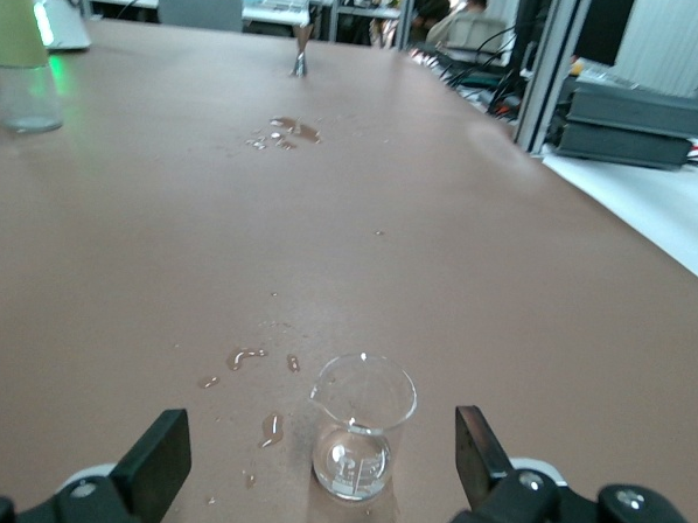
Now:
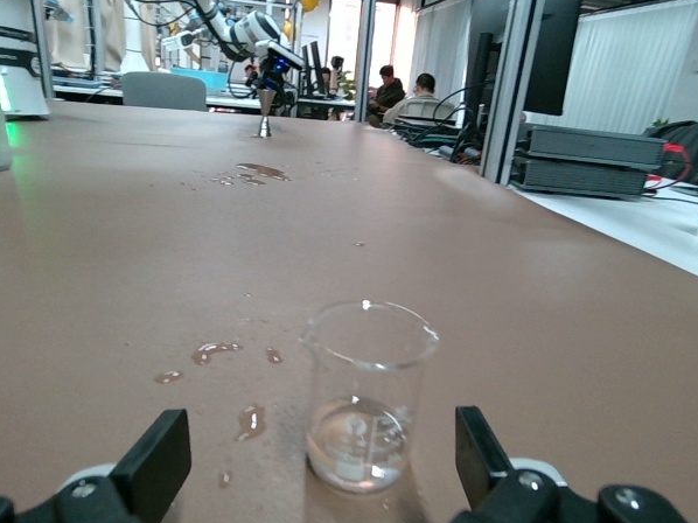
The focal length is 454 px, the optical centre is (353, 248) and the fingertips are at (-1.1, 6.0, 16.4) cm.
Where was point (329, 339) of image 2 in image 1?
[331, 389]
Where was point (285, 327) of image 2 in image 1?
[304, 332]
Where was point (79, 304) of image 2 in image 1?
[133, 299]
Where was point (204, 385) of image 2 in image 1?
[236, 392]
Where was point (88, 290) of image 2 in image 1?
[138, 284]
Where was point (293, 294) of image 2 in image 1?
[314, 294]
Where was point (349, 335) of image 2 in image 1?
[347, 385]
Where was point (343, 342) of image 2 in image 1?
[342, 391]
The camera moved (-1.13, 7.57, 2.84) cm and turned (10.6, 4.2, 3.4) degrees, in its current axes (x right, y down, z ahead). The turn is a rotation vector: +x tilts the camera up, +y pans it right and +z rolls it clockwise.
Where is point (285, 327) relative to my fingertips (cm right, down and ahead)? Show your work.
In image 1: (304, 332)
Lens distortion: small
With the camera's turn undone = (304, 332) rotated by (-10.6, -4.2, -3.4) degrees = (274, 428)
Shift in y = 428 − 327 = 101 px
Pixels from centre = 428 − 248 = 180 px
Depth = (focal length × move down − pixels from centre × move ahead) / shift = (454 × 7.57 − 180 × 2.84) / 101 = (3436.78 − 511.2) / 101 = 2925.58 / 101 = 29.0 cm
Right of the camera = (x − centre x) × depth / focal length = (285 − 353) × 29.0 / 454 = -4.3 cm
Down from the camera = (y − centre y) × depth / focal length = (327 − 248) × 29.0 / 454 = 5.0 cm
From the fingertips = (right, down, depth) − fingertips = (-4.3, 5.0, 29.0) − (-1.1, 6.0, 16.4) = (-3.2, -1.0, 12.6) cm
Between the fingers? no
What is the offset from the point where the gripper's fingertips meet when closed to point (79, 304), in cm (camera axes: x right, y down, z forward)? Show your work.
In image 1: (133, 299)
Lens distortion: small
With the camera's turn undone = (133, 299) rotated by (-10.6, -4.2, -3.4) degrees = (86, 406)
Shift in y = 406 − 304 = 102 px
Pixels from centre = 406 − 248 = 158 px
Depth = (focal length × move down − pixels from centre × move ahead) / shift = (454 × 7.57 − 158 × 2.84) / 102 = (3436.78 − 448.72) / 102 = 2988.06 / 102 = 29.3 cm
Right of the camera ≈ -17.9 cm
Down from the camera ≈ 3.7 cm
From the fingertips = (right, down, depth) − fingertips = (-17.9, 3.7, 29.3) − (-1.1, 6.0, 16.4) = (-16.8, -2.3, 12.9) cm
Between the fingers? no
